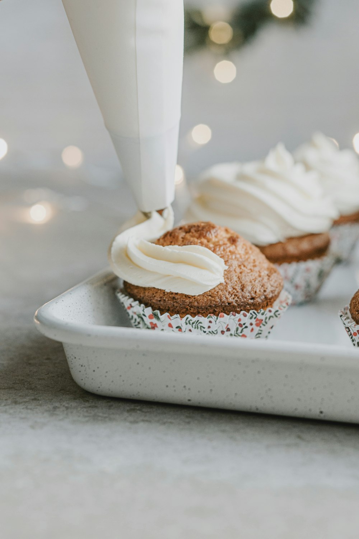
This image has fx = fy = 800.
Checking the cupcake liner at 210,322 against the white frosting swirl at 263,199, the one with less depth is the cupcake liner.
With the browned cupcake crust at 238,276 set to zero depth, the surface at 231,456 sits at -6.6 cm.
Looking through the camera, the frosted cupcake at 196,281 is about 30.5 cm away.
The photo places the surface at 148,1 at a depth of 28.6 cm.
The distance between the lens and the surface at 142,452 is 25.5 cm.
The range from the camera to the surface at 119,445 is 25.9 cm.
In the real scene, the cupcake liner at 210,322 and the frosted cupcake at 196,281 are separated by 1.9 cm, point to point.
